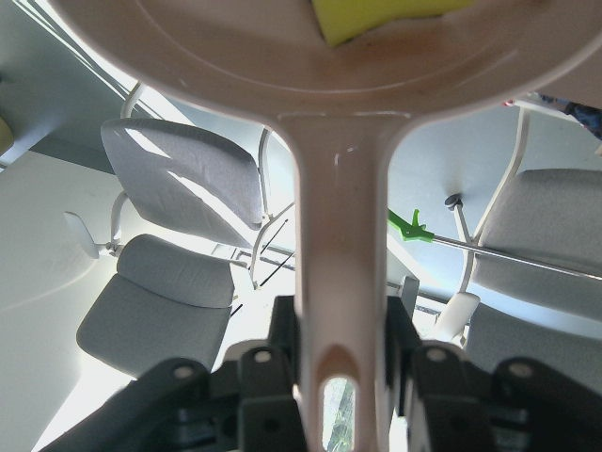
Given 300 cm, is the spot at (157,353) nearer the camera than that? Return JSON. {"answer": true}
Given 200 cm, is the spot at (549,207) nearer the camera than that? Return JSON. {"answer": true}
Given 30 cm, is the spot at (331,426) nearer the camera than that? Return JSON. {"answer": true}
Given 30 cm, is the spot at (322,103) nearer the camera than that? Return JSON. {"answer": true}
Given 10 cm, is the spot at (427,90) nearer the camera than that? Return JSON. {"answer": false}
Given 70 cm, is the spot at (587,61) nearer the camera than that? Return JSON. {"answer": true}
